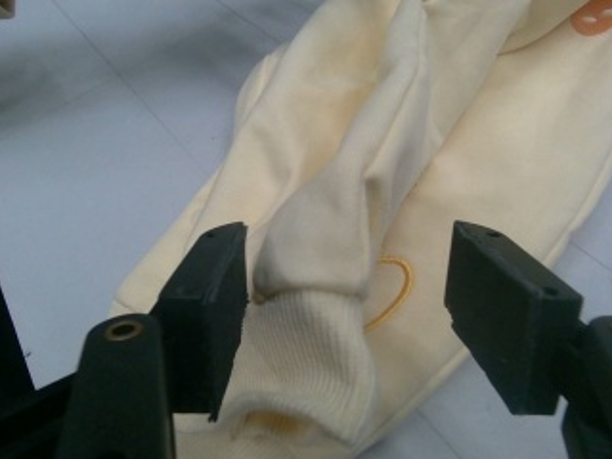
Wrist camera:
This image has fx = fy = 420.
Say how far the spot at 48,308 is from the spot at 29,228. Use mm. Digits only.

53

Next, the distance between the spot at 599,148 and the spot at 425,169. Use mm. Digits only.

77

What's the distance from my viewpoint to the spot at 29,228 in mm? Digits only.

213

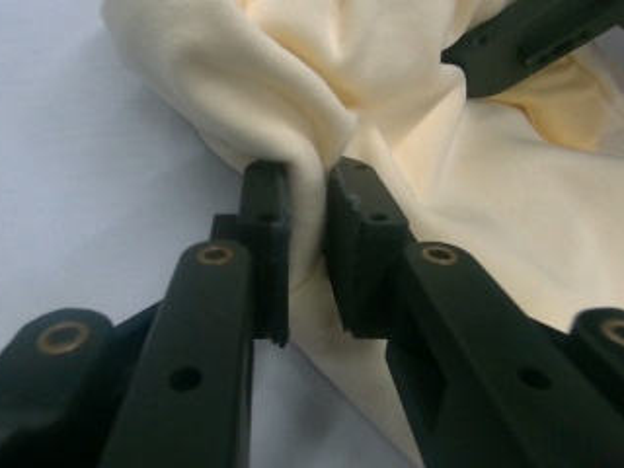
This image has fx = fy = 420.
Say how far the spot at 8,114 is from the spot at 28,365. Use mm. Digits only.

80

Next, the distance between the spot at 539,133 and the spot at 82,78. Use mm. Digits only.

158

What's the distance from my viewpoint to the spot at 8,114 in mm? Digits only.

101

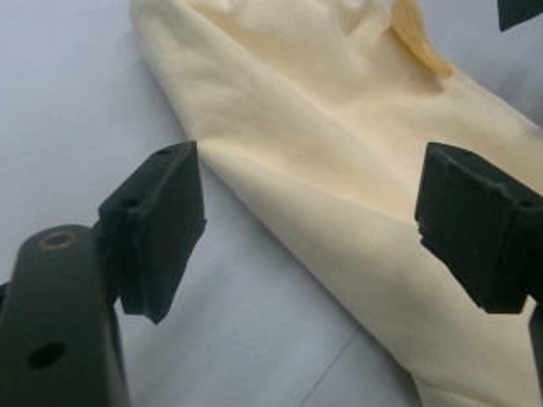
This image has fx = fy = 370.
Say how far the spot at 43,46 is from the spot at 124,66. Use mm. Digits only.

39

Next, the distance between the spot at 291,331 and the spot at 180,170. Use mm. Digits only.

81

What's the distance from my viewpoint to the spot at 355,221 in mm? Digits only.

135

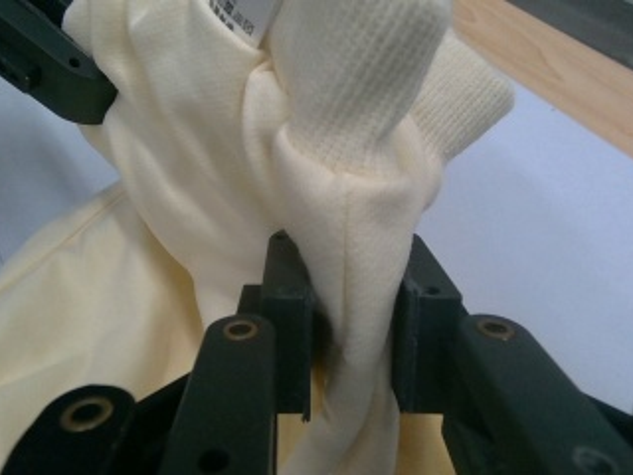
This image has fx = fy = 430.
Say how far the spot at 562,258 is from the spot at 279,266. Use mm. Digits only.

173

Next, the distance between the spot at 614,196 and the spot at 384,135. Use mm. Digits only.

207

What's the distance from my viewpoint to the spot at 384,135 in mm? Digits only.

72

